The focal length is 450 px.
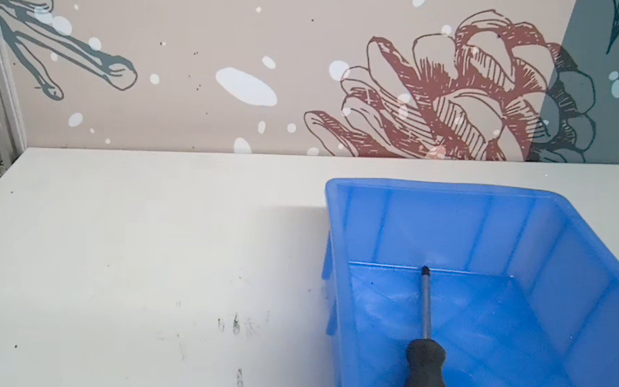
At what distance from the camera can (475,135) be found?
51.9 centimetres

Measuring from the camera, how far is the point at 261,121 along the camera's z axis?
0.489 m

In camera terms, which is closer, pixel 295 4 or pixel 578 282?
pixel 578 282

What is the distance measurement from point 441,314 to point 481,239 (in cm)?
5.4

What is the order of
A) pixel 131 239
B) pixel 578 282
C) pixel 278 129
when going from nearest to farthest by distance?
pixel 578 282, pixel 131 239, pixel 278 129

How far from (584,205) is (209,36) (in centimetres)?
34.2

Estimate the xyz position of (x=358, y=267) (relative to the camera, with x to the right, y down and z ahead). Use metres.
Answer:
(0.029, 0.047, 0.323)

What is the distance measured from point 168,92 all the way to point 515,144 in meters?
0.350

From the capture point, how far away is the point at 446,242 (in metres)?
0.322

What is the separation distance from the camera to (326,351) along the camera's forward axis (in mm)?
266

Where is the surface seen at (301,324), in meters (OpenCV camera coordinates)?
(-0.007, 0.074, 0.280)

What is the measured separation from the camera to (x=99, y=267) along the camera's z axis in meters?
0.295

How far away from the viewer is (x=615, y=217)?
1.372 feet

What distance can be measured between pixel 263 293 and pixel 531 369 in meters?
0.147

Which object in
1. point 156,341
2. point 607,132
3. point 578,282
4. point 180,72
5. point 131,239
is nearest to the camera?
point 156,341

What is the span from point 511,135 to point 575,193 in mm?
96

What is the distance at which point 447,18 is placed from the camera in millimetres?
469

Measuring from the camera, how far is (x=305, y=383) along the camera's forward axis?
0.244m

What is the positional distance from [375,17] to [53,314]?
368 millimetres

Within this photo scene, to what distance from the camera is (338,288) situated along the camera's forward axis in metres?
0.219

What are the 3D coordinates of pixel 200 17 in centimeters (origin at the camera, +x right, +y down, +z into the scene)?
(-10.6, -15.7, 43.7)

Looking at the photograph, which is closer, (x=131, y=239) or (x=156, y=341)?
(x=156, y=341)

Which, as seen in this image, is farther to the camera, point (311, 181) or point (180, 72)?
point (180, 72)
